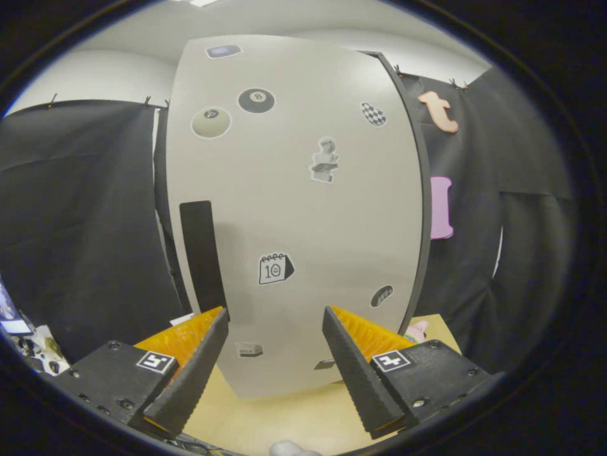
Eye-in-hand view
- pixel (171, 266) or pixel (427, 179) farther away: pixel (171, 266)
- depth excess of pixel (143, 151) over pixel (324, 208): 60.1 centimeters
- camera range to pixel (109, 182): 68.0 centimeters
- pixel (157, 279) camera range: 89.0 centimeters
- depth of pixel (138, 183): 82.8 centimeters
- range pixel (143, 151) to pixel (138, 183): 23.3 centimeters
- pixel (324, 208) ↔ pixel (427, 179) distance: 21.6 centimeters
